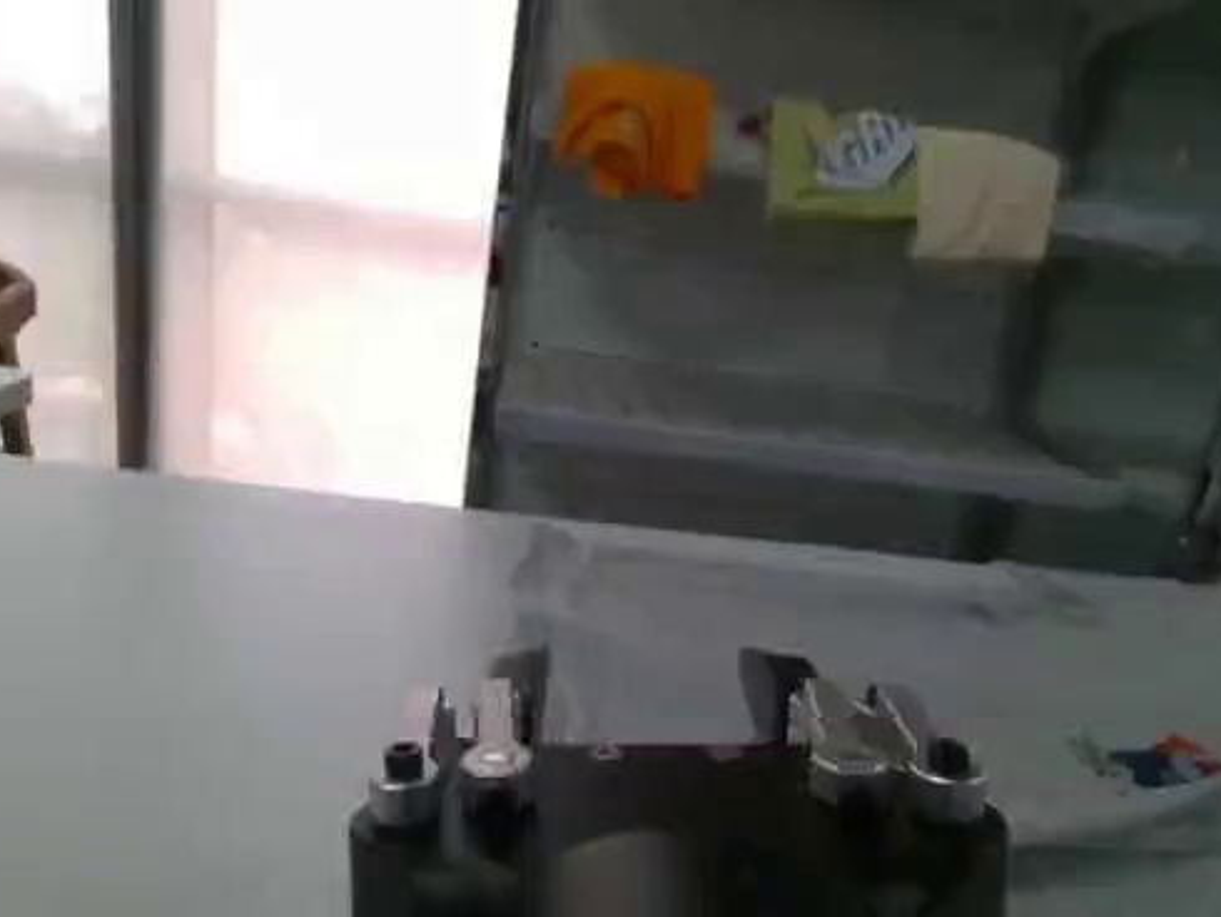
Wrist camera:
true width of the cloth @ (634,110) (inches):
7.0
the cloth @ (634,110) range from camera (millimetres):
954
